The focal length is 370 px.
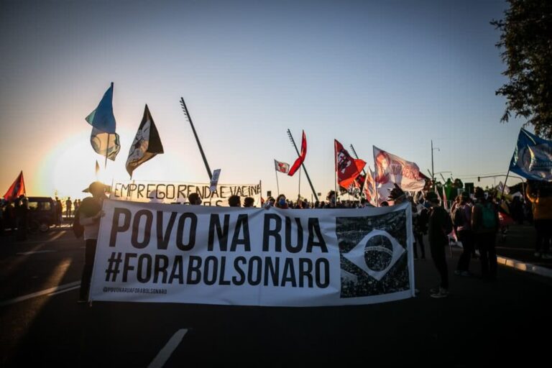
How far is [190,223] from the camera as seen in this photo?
5.99 m

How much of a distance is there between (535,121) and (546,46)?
420 cm

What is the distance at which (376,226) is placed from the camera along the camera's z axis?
601cm

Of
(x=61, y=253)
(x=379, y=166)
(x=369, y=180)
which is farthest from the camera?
(x=369, y=180)

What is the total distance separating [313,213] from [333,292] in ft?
4.14

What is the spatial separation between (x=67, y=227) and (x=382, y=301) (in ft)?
109

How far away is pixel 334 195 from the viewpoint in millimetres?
15016

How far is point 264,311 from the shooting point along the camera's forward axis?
18.7ft

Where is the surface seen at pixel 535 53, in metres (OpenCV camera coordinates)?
(13.35, -6.72, 19.06)

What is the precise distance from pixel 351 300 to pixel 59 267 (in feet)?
26.9

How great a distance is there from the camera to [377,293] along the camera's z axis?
5.69 m

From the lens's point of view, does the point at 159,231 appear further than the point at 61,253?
No

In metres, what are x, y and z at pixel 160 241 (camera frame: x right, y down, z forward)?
(-1.84, 0.91, 5.89)

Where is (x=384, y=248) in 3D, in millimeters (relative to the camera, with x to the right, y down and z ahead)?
(1733, 1030, 5926)

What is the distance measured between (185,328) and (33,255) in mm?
10385

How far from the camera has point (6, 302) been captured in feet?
19.9

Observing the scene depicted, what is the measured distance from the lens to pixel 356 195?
31.8 metres

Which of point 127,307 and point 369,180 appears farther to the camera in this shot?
point 369,180

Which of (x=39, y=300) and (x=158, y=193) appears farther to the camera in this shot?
(x=158, y=193)

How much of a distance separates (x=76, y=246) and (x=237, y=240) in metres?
12.5

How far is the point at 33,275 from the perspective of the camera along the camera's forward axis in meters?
8.65

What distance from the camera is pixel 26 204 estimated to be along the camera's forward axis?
60.4ft

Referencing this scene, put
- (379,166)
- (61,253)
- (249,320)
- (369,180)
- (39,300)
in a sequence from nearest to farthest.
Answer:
(249,320), (39,300), (61,253), (379,166), (369,180)
